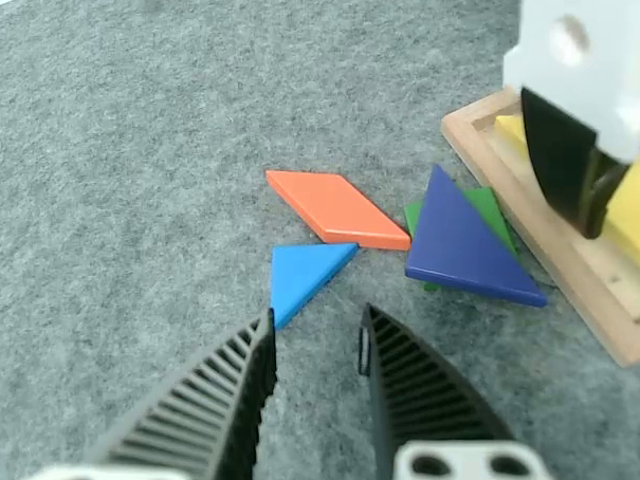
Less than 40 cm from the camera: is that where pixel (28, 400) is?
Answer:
Yes.
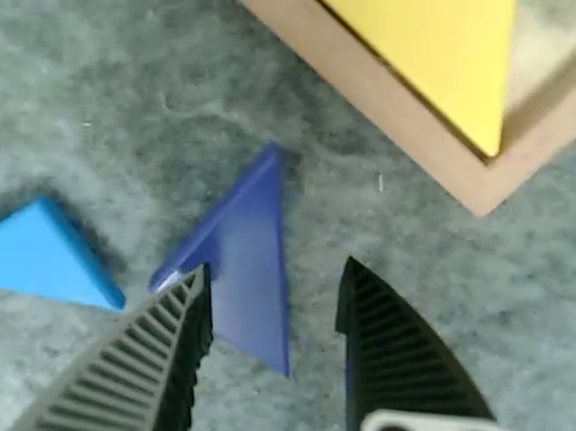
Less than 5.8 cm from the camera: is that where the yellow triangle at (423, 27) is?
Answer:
No.
